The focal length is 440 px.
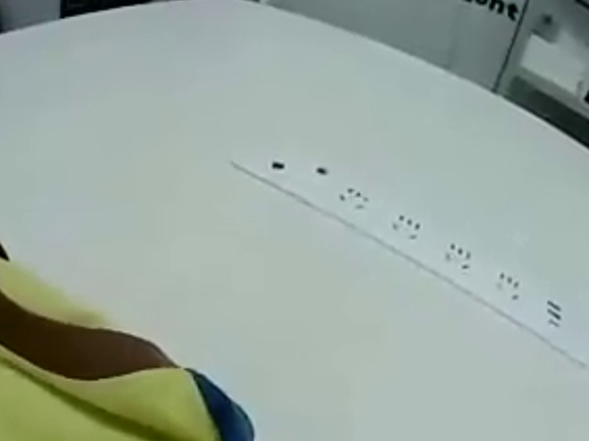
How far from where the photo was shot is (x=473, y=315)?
0.811ft

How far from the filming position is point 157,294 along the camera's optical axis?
0.660ft

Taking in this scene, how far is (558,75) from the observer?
1523 mm

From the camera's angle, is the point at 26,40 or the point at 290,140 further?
the point at 26,40

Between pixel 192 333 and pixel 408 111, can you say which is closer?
pixel 192 333

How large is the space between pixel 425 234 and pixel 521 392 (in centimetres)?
13.0

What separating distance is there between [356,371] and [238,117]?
25.5 cm

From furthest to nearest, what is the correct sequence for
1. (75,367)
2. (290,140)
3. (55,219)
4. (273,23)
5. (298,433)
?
(273,23) → (290,140) → (55,219) → (298,433) → (75,367)

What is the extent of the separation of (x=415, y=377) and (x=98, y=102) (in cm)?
32.8

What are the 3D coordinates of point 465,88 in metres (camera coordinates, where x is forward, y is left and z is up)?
(0.708, -0.305, 0.232)

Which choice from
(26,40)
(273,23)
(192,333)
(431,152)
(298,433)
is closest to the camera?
(298,433)

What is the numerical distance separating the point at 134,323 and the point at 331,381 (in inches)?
3.68

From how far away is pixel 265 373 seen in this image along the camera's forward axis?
0.182 meters

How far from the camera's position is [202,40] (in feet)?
1.837

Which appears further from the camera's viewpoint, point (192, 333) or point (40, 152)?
point (40, 152)

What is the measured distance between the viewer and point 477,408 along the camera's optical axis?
193 mm

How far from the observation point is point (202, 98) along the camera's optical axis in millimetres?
394

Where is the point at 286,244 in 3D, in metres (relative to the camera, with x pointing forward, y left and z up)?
(0.254, 0.005, -0.014)

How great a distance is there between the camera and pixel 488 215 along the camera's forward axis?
351mm

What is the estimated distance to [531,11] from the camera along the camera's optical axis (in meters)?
1.458

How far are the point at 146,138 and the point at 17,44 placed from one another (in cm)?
32.1

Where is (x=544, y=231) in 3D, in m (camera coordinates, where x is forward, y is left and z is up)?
(0.362, -0.235, -0.006)
